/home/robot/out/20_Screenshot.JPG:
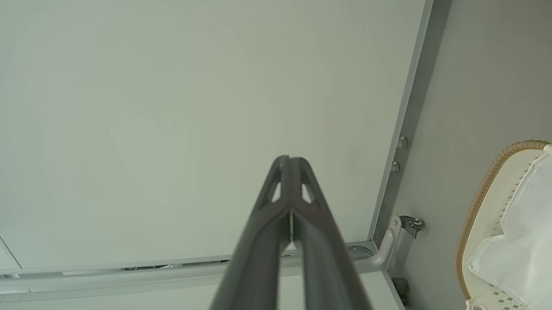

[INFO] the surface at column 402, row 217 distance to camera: 85.0 cm
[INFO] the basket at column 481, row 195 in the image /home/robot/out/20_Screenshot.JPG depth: 42.0 cm
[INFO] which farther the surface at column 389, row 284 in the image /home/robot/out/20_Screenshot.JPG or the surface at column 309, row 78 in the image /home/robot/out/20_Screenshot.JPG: the surface at column 389, row 284 in the image /home/robot/out/20_Screenshot.JPG
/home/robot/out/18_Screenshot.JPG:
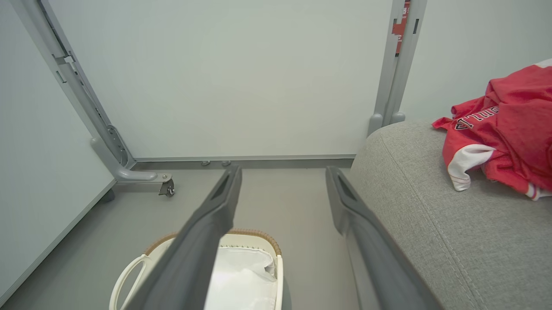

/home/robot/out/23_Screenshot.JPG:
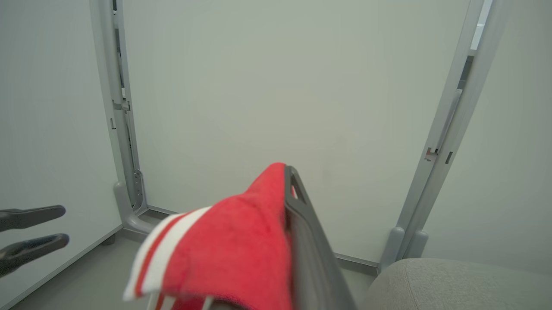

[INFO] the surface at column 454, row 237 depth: 62.4 cm
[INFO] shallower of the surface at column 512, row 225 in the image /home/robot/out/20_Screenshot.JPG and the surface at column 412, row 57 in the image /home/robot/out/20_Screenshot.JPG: the surface at column 512, row 225 in the image /home/robot/out/20_Screenshot.JPG
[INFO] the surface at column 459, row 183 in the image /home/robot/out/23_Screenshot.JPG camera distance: 57.0 cm
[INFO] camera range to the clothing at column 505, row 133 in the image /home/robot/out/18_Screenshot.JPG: 22.2 cm
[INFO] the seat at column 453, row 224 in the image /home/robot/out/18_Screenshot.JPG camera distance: 22.9 cm
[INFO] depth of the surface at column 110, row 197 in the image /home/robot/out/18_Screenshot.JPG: 81.5 cm
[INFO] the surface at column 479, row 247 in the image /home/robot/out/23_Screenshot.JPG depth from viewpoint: 61.5 cm
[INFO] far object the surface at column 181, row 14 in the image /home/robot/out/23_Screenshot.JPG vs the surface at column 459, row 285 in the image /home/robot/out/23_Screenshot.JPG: the surface at column 181, row 14 in the image /home/robot/out/23_Screenshot.JPG
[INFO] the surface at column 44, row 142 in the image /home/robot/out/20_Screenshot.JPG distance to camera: 72.4 cm
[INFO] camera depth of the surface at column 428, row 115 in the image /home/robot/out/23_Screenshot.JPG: 53.7 cm
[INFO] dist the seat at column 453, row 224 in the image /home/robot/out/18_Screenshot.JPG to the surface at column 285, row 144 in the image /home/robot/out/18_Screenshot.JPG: 59.6 cm
